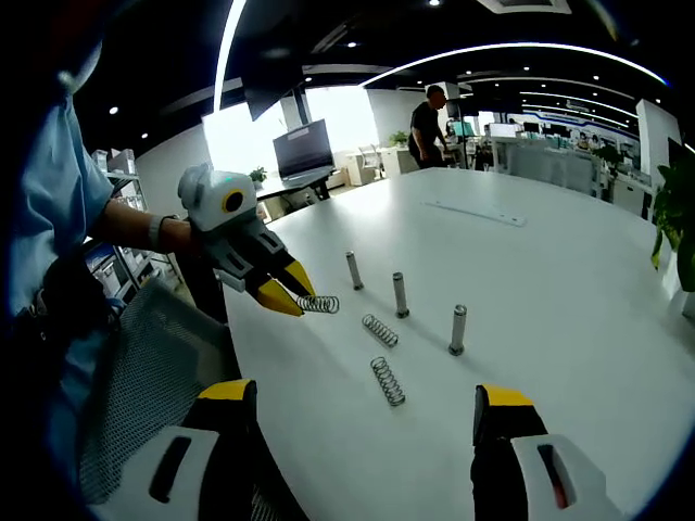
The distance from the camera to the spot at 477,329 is 231 millimetres.
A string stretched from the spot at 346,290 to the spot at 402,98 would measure 5441 millimetres.
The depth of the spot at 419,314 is 274 millimetres.
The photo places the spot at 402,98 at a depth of 3940 millimetres.
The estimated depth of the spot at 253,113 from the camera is 970 millimetres.
